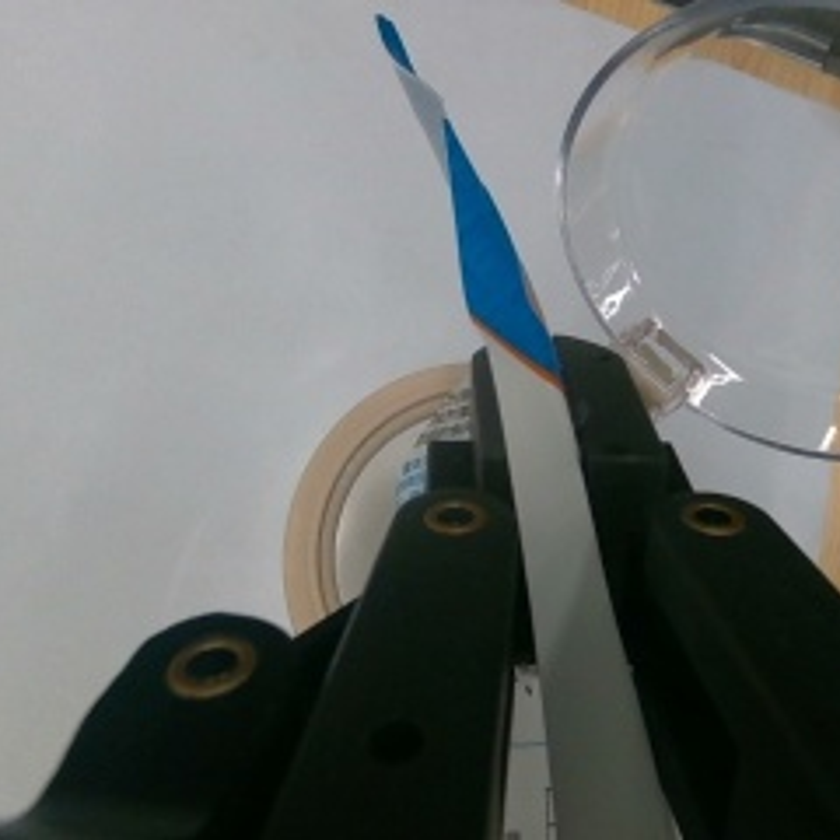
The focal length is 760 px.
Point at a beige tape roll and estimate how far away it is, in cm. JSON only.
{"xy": [404, 400], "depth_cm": 15.4}
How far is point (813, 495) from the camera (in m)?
0.276
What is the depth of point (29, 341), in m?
0.232
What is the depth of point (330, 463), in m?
0.149
